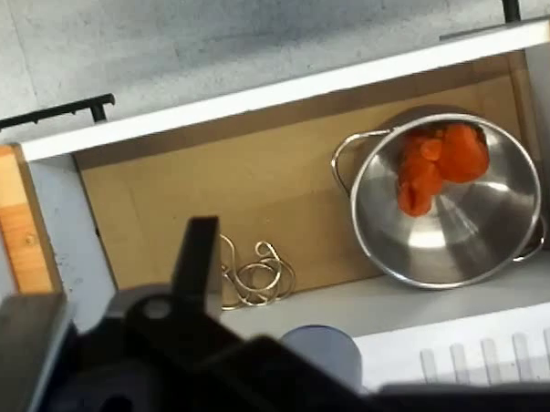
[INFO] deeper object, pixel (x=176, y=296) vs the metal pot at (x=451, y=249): The metal pot at (x=451, y=249)
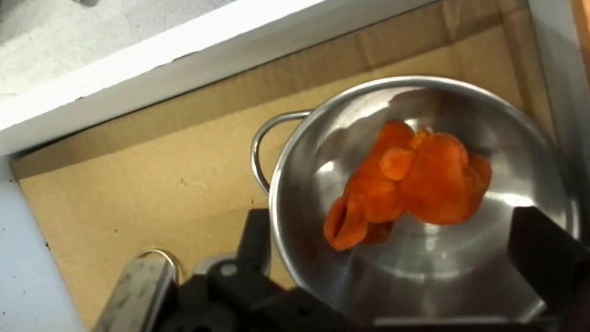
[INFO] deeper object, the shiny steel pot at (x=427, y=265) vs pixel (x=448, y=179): The shiny steel pot at (x=427, y=265)
